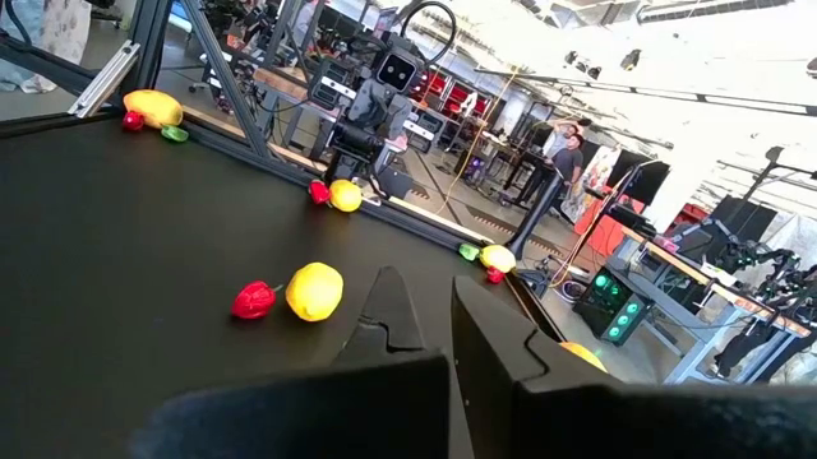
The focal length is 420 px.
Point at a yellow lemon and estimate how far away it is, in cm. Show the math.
Pixel: (315, 284)
Edges: (301, 318), (327, 266)
Apparent span = sqrt((327 - 301)^2 + (318 - 266)^2) = 58 px
Actual span ≈ 5.7 cm
Depth = focal length * actual span / apparent span = 420 * 5.7 / 58 = 41.3 cm
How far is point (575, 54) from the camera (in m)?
4.547
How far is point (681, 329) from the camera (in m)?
3.293
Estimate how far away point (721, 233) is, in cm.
300.5
